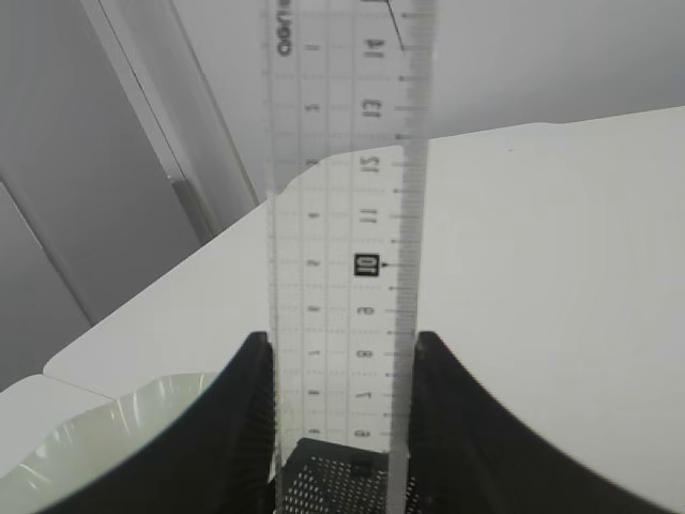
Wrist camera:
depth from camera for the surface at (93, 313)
~110.3 centimetres.
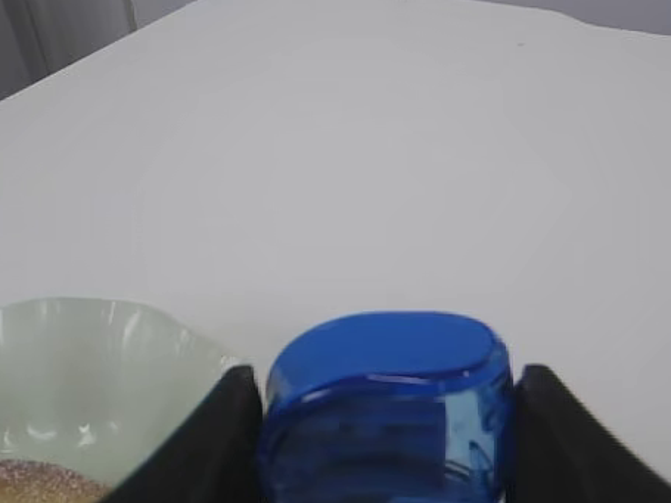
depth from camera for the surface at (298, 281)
~45.8 centimetres.
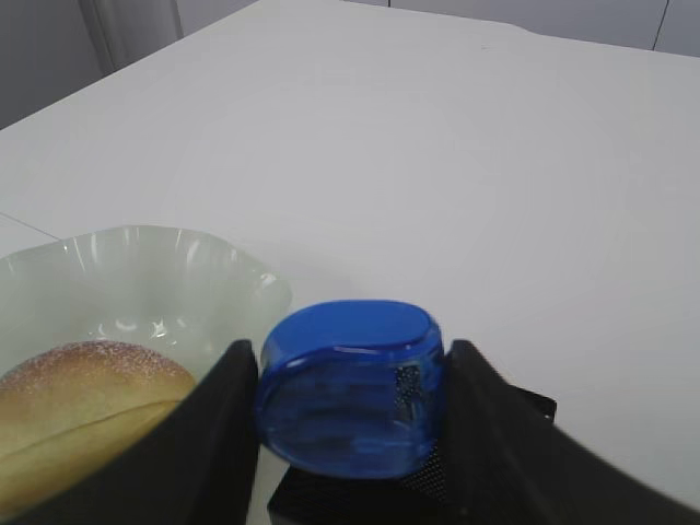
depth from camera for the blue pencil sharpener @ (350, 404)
~10.7 centimetres.
